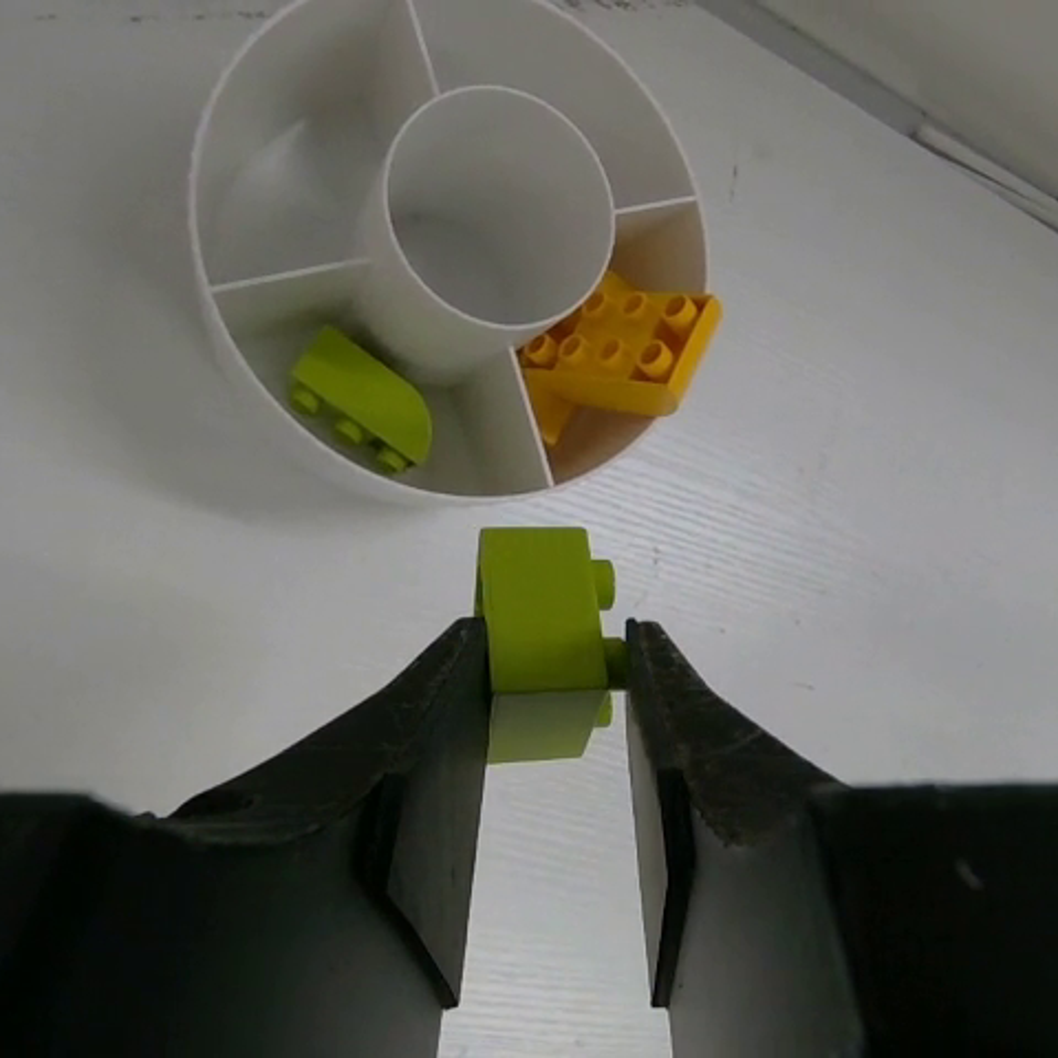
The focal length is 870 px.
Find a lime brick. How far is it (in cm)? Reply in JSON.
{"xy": [538, 600], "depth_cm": 14.8}
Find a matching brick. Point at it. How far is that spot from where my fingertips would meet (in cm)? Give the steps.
Where the fingertips would meet: at (554, 635), depth ≈ 14.9 cm
Matching brick: at (362, 400), depth ≈ 26.5 cm
Forward = object depth − fingertip depth = 26.5 − 14.9 = 11.6 cm
Right of the fingertips ≈ -6.3 cm
Down from the fingertips ≈ -6.0 cm
Total distance = √(forward² + right² + down²) = √(11.6² + (-6.3)² + (-6.0)²) = 14.5 cm
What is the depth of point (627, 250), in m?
0.29
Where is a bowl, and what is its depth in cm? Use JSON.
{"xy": [296, 208], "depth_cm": 29.1}
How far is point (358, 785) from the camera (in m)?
0.08
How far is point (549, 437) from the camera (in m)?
0.29
